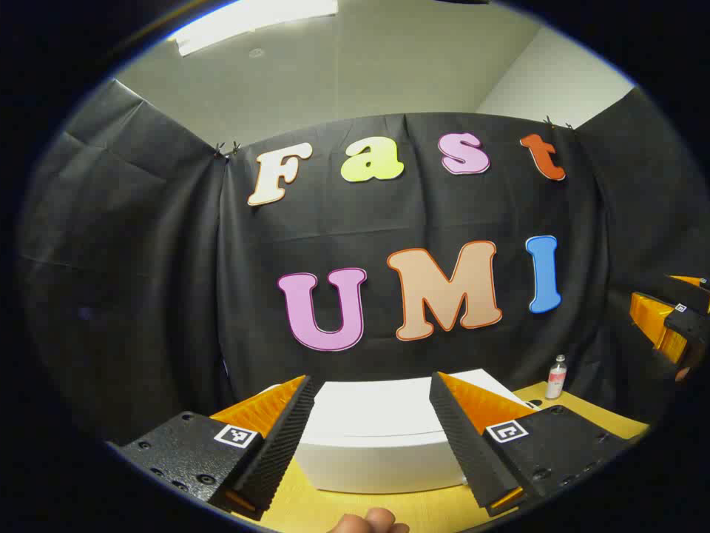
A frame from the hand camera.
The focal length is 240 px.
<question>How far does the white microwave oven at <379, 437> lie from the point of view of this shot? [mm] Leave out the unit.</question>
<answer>252</answer>
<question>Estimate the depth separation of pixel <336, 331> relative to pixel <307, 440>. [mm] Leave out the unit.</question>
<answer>440</answer>
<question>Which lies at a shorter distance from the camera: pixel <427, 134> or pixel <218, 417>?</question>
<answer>pixel <218, 417></answer>
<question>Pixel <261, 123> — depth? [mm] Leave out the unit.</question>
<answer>1003</answer>
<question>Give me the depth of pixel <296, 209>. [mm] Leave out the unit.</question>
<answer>770</answer>
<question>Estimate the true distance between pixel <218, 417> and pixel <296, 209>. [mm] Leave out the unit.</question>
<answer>770</answer>
